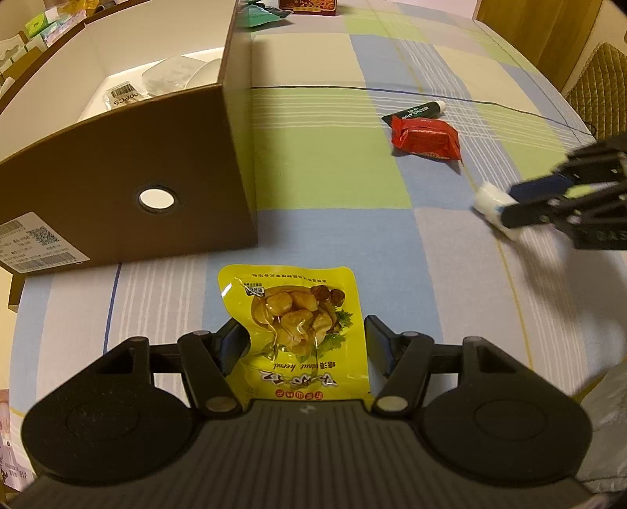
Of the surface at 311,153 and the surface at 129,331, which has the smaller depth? The nearer one is the surface at 129,331.
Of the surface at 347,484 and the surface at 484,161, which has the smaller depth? The nearer one is the surface at 347,484.
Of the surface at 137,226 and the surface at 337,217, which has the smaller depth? The nearer one is the surface at 137,226.
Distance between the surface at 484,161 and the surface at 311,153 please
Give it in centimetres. Roughly 17.0 cm.
